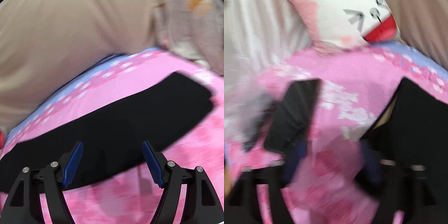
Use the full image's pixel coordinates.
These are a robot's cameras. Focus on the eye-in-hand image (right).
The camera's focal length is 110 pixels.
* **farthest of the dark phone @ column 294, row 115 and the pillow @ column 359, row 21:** The pillow
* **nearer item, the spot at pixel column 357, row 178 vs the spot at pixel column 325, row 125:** The spot at pixel column 357, row 178
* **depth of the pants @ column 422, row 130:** 13 cm
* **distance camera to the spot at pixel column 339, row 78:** 23 cm
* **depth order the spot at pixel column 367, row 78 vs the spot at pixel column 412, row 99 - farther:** The spot at pixel column 367, row 78
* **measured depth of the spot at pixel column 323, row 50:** 33 cm
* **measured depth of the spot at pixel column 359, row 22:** 25 cm
